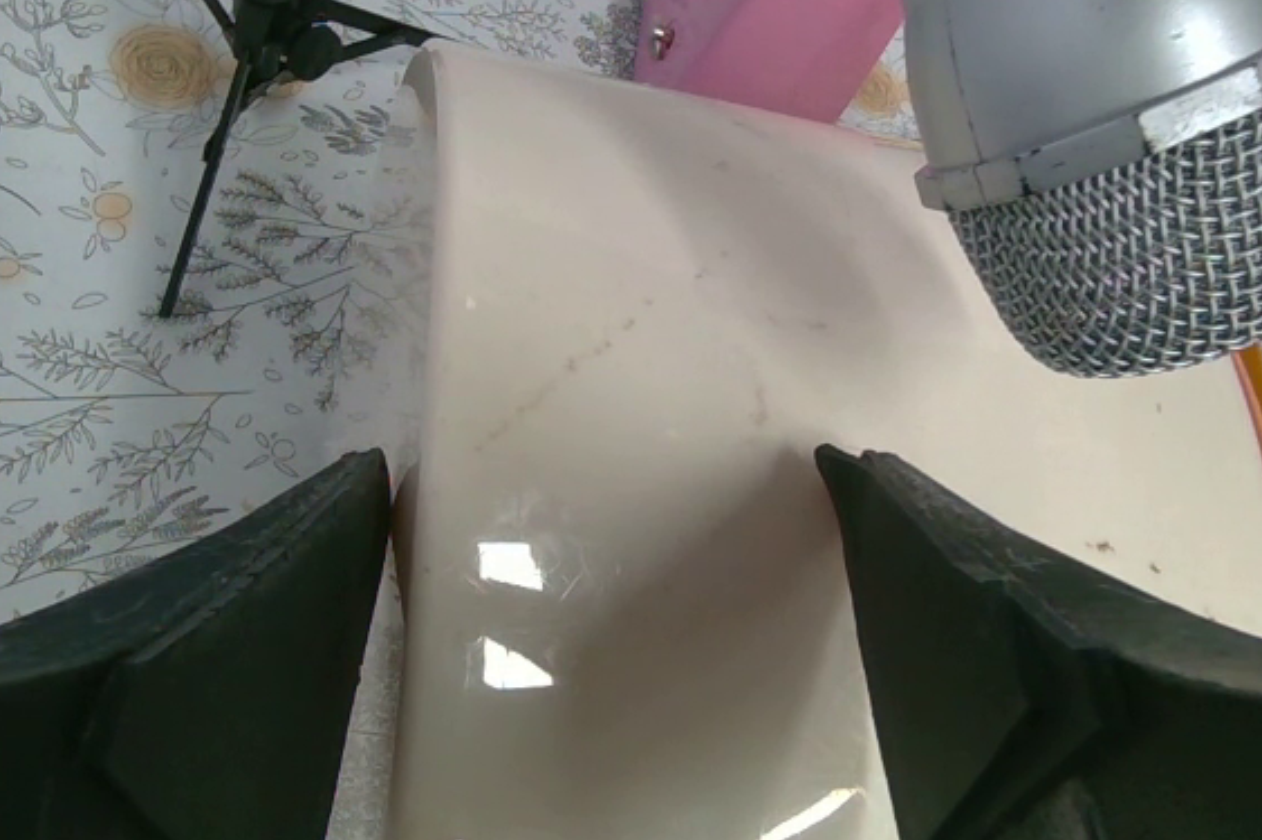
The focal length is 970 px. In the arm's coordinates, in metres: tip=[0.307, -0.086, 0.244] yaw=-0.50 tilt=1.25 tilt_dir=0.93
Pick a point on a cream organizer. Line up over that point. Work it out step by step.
Cream organizer: pixel (693, 366)
Spot straight below the gripper: (624, 474)
Error right in the image ≈ 0.007 m
Error up in the image ≈ 0.015 m
Image right, in the arm's axes = (cos(yaw), sin(yaw)) = (cos(-0.50), sin(-0.50)) = (0.878, -0.479)
Image up, in the arm's axes = (-sin(yaw), cos(yaw)) = (0.479, 0.878)
Move = error right · image right + error up · image up = 0.007 · (0.878, -0.479) + 0.015 · (0.479, 0.878) = (0.013, 0.010) m
Target = tip + move = (0.307, -0.086) + (0.013, 0.010) = (0.320, -0.076) m
Length of the move = √(0.013² + 0.010²) = 0.016 m
Already lined up (within 0.02 m)? 0.016 < 0.02, so yes
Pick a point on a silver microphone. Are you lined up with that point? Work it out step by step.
Silver microphone: pixel (1097, 75)
Spot straight below the gripper: (624, 474)
Error right in the image ≈ 0.027 m
Error up in the image ≈ 0.033 m
Image right, in the arm's axes = (cos(yaw), sin(yaw)) = (cos(-0.50), sin(-0.50)) = (0.878, -0.479)
Image up, in the arm's axes = (-sin(yaw), cos(yaw)) = (0.479, 0.878)
Move = error right · image right + error up · image up = 0.027 · (0.878, -0.479) + 0.033 · (0.479, 0.878) = (0.040, 0.016) m
Target = tip + move = (0.307, -0.086) + (0.040, 0.016) = (0.347, -0.070) m
Length of the move = √(0.040² + 0.016²) = 0.043 m
Lined up (within 0.02 m)? 0.043 ≥ 0.02, so no
